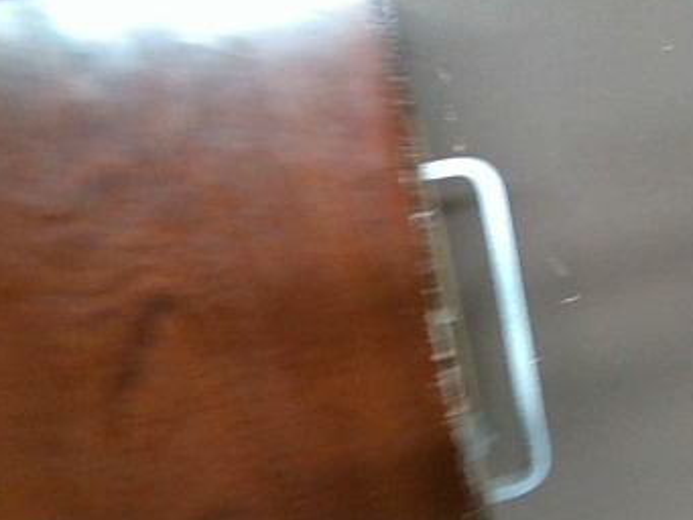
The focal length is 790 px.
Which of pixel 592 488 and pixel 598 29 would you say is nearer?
pixel 598 29

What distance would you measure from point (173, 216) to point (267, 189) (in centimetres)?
3.5

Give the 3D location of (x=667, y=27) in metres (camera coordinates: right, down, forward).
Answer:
(0.195, -0.141, 0.475)

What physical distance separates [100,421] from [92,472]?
0.022m

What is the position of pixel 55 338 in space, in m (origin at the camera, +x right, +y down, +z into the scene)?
(-0.106, 0.030, 0.305)

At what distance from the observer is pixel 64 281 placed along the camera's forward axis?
11.85 inches

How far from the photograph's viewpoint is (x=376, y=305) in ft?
0.985

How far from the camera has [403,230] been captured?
295mm

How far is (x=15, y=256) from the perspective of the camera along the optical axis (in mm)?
300

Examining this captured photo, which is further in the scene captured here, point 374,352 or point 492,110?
point 492,110

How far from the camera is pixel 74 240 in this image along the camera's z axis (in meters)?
0.298

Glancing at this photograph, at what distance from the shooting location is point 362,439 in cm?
31.0

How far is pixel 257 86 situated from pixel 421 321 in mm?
103

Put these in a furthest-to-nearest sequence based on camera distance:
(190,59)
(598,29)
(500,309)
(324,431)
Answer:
(500,309) → (598,29) → (324,431) → (190,59)

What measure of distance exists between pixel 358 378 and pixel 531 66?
0.263m

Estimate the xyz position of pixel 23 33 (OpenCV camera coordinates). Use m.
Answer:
(-0.106, -0.074, 0.288)

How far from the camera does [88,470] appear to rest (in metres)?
0.314

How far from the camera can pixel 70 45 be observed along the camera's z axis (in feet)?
0.944

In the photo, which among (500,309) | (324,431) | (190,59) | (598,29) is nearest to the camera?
(190,59)

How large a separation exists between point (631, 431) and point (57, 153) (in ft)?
1.336

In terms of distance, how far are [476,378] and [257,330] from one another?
0.833 feet

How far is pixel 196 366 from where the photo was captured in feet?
1.003
